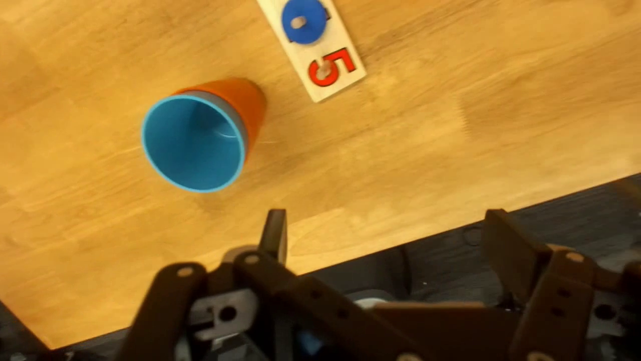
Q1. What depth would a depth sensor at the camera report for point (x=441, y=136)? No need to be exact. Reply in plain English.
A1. Depth: 36 centimeters.

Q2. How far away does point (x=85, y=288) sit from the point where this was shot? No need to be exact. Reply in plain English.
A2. About 50 centimeters from the camera.

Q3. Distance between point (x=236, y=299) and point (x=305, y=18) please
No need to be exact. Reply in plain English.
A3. 25 centimeters

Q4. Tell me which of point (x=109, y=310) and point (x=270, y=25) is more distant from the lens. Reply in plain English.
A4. Probably point (x=109, y=310).

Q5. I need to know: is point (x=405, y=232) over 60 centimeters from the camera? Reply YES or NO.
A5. NO

